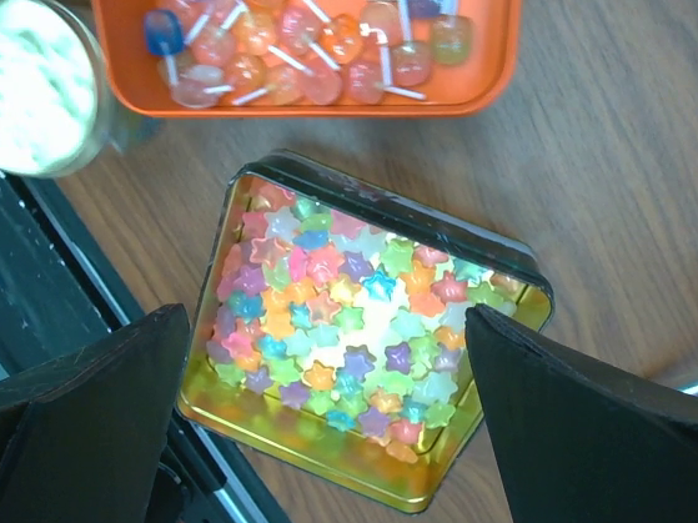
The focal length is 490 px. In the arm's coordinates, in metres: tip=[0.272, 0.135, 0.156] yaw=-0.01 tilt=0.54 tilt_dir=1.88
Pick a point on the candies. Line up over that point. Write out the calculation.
Candies: pixel (344, 347)
Spot straight below the gripper: (361, 224)
Offset right in the image ≈ -0.015 m
Offset up in the image ≈ -0.100 m
Image right, in the arm's axes = (cos(yaw), sin(yaw)) = (cos(-0.01), sin(-0.01)) = (1.000, -0.010)
Image up, in the arm's axes = (-sin(yaw), cos(yaw)) = (0.010, 1.000)
Move = offset right · image right + offset up · image up = -0.015 · (1.000, -0.010) + (-0.100) · (0.010, 1.000) = (-0.016, -0.100) m
Goal = tip + move = (0.272, 0.135) + (-0.016, -0.100) = (0.256, 0.035) m
Distance to move = √((-0.016)² + (-0.100)²) = 0.101 m
Lined up before moving (within 0.02 m)? 0.101 ≥ 0.02, so no
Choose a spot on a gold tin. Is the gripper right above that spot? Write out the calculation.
Gold tin: pixel (319, 459)
Spot straight below the gripper: (361, 224)
Offset right in the image ≈ -0.025 m
Offset up in the image ≈ -0.167 m
Image right, in the arm's axes = (cos(yaw), sin(yaw)) = (cos(-0.01), sin(-0.01)) = (1.000, -0.010)
Image up, in the arm's axes = (-sin(yaw), cos(yaw)) = (0.010, 1.000)
Move = offset right · image right + offset up · image up = -0.025 · (1.000, -0.010) + (-0.167) · (0.010, 1.000) = (-0.027, -0.167) m
Goal = tip + move = (0.272, 0.135) + (-0.027, -0.167) = (0.245, -0.032) m
Distance to move = √((-0.027)² + (-0.167)²) = 0.169 m
Lined up (within 0.02 m)? 0.169 ≥ 0.02, so no
